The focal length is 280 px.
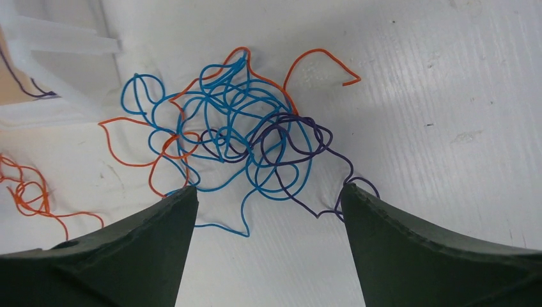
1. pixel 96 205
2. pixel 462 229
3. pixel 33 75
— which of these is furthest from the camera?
pixel 96 205

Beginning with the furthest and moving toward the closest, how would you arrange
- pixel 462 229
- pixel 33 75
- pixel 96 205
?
pixel 96 205
pixel 462 229
pixel 33 75

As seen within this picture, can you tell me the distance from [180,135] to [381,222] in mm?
185

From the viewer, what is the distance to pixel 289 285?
0.247 m

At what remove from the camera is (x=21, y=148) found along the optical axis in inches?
11.28

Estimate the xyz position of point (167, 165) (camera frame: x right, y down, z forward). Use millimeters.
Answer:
(-89, 10, 247)

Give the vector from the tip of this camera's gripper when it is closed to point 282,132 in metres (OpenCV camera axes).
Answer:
(0.013, -0.035, 0.062)

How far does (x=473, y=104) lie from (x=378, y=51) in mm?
70

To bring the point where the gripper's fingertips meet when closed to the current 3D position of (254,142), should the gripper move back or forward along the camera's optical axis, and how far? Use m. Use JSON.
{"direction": "forward", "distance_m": 0.070}

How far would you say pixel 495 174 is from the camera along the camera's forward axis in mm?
181

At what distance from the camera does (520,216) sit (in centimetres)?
18.3

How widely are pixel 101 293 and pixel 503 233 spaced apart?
24.2cm

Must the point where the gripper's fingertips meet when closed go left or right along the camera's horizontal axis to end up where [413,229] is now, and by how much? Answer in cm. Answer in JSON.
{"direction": "right", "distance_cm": 4.6}

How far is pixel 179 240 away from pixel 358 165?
5.45 inches

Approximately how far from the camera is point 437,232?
0.259ft

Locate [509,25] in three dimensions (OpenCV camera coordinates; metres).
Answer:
(0.144, -0.076, 0.159)

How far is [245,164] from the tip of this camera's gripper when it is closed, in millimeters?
80

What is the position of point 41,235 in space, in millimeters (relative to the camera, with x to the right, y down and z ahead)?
(-257, 93, 314)

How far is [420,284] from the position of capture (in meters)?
0.070

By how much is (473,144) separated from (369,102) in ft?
0.243

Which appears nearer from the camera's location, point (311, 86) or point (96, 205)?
point (311, 86)

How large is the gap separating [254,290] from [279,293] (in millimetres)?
24

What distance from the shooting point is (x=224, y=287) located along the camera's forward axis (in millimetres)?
267

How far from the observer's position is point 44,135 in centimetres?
27.5

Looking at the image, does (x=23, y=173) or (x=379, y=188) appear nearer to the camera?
(x=379, y=188)

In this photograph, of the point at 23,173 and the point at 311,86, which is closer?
the point at 311,86

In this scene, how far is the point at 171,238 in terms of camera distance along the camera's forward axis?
0.109 m
